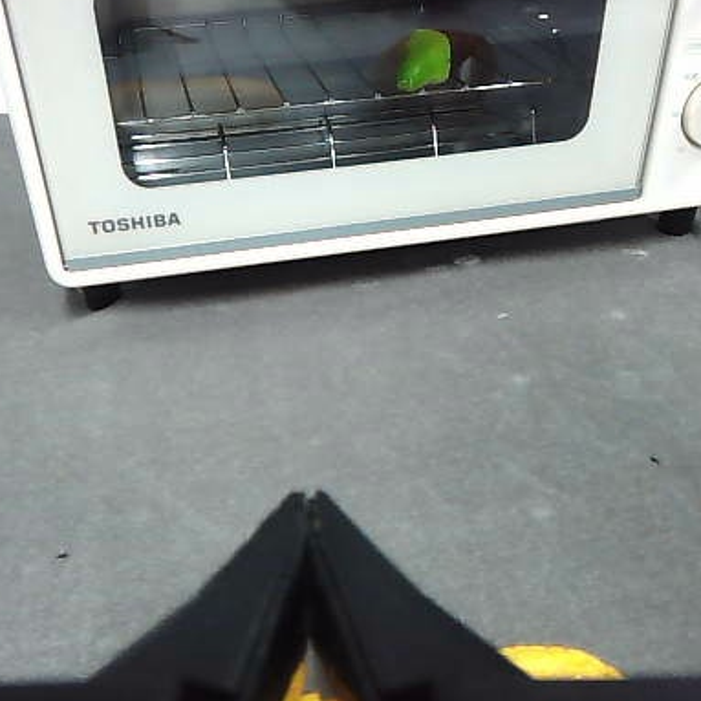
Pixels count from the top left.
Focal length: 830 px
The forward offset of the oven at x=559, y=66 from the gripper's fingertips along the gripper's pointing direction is 30.0 centimetres.
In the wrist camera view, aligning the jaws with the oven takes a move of 11.5 centimetres to the right and 6.0 centimetres up.
